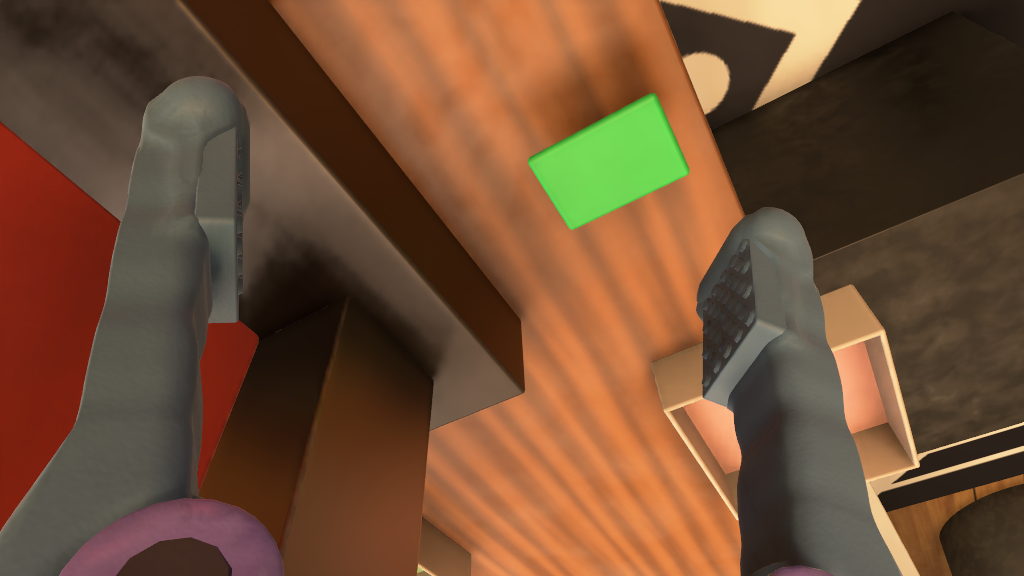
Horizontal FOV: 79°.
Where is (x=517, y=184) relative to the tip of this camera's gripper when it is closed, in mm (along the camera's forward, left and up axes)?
(137, -5, 27)

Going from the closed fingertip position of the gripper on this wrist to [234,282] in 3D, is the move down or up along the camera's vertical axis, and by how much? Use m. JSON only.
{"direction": "down", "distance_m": 0.017}

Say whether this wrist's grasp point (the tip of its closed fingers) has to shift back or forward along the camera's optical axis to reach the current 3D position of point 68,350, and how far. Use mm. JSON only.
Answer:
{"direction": "back", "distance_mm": 31}

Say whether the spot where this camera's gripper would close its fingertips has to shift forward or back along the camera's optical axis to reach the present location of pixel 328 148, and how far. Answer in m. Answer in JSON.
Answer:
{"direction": "forward", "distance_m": 0.079}

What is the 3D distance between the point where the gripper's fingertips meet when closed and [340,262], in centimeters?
11.7

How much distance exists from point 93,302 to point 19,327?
0.014 meters

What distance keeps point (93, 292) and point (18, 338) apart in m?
0.016

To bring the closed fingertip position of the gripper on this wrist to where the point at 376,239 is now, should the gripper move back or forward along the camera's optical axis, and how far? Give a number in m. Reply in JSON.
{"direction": "forward", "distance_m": 0.093}

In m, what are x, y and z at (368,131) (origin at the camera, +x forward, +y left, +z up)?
(0.249, 0.058, 0.063)

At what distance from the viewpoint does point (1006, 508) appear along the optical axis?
1.753 metres

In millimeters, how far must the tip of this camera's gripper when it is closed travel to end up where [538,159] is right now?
93

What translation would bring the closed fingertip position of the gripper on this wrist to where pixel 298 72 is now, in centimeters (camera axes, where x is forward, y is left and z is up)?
(8.2, 7.2, 5.7)

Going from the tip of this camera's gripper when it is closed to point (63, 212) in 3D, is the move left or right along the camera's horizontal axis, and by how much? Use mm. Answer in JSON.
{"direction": "left", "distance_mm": 79}

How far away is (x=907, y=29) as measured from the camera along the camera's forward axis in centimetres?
93.0

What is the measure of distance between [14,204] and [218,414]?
0.051 metres

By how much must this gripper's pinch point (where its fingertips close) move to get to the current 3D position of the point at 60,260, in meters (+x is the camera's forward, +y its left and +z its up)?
(-0.025, 0.077, -0.014)

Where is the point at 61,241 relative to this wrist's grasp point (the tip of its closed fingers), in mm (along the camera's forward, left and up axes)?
(-24, 78, -10)

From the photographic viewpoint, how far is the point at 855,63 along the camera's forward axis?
94.9 centimetres

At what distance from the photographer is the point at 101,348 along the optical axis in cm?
7.0

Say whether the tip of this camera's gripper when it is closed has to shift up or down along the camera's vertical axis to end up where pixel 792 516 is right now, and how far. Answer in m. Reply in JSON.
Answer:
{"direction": "down", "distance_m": 0.048}
